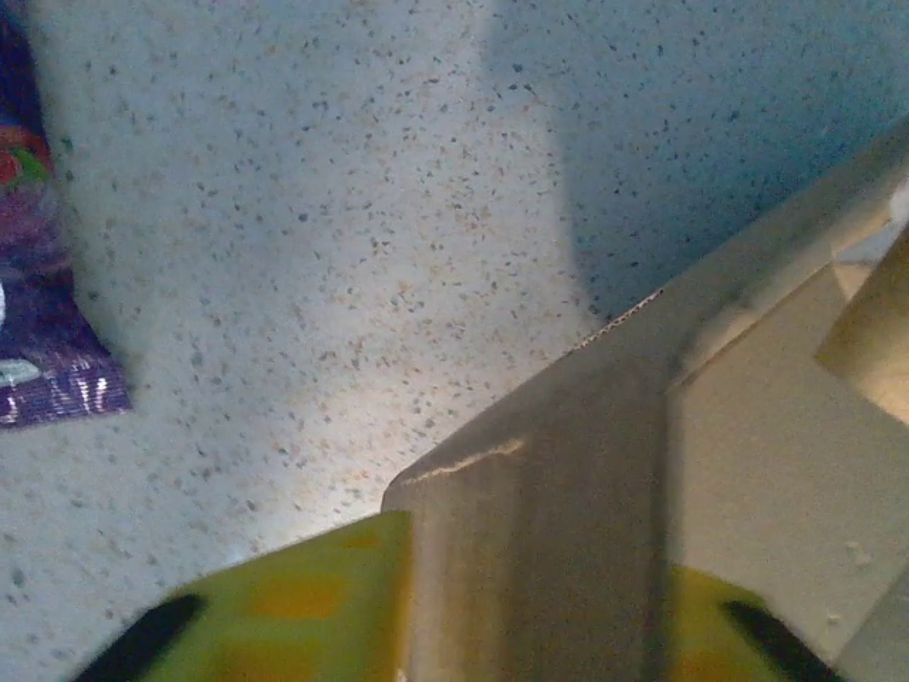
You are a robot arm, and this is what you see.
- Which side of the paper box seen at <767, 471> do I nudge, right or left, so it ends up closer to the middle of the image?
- right
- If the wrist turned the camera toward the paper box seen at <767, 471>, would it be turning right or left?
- right
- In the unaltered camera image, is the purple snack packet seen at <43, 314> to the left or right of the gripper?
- left
